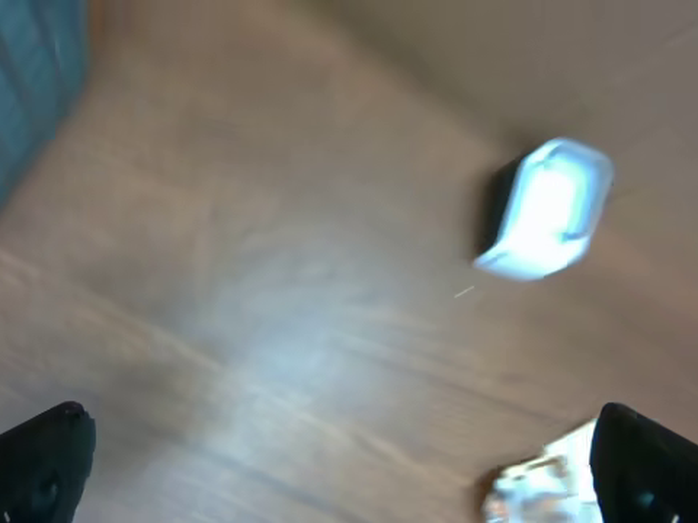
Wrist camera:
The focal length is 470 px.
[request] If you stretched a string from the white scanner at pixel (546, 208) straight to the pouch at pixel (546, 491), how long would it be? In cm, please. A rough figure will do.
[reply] 29 cm
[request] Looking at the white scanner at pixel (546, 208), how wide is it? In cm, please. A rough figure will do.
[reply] 12 cm
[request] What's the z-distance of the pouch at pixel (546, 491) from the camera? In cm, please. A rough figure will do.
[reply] 49 cm
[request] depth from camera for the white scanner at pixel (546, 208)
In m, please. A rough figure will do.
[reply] 0.48 m
